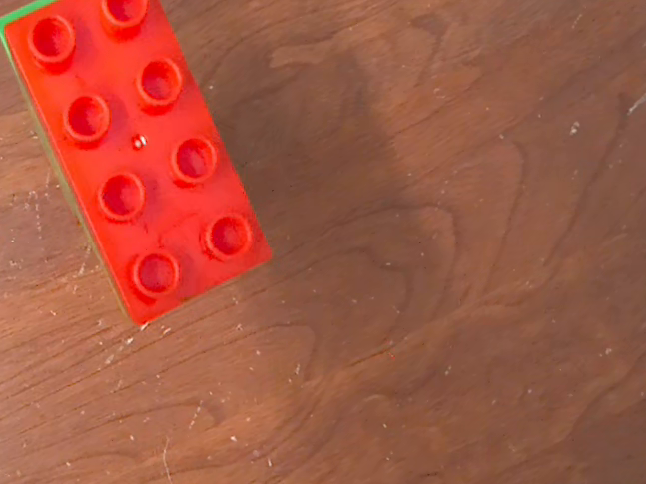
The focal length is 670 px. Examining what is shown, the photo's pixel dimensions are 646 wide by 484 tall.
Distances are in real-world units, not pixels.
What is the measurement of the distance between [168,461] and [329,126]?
142 mm

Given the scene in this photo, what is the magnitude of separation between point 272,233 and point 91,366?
88mm

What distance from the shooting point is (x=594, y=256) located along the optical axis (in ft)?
1.063

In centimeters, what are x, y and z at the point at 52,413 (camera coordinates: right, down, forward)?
(-10.6, 6.3, 24.4)

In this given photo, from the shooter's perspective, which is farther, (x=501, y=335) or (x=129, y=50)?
(x=501, y=335)

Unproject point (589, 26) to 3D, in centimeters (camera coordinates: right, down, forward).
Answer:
(10.5, -8.4, 32.7)

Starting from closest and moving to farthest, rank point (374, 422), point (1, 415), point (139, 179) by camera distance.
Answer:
point (139, 179)
point (1, 415)
point (374, 422)

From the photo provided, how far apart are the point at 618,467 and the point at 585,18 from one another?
0.177m

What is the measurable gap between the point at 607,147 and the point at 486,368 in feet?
0.334

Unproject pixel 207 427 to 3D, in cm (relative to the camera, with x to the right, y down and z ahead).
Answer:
(-4.8, 6.9, 26.5)

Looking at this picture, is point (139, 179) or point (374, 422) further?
point (374, 422)

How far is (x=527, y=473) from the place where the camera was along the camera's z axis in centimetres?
31.1

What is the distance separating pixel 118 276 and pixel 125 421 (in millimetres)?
145

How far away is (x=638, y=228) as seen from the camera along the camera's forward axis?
1.087ft

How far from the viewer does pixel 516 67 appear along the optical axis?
315 millimetres

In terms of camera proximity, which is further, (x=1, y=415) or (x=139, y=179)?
(x=1, y=415)

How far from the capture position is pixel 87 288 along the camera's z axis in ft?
0.819

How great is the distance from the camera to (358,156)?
29.0 cm

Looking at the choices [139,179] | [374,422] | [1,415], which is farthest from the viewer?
[374,422]

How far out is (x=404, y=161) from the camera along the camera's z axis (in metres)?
0.296

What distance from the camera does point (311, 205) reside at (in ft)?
0.926

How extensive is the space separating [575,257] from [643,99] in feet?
0.230

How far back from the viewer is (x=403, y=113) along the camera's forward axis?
11.69 inches
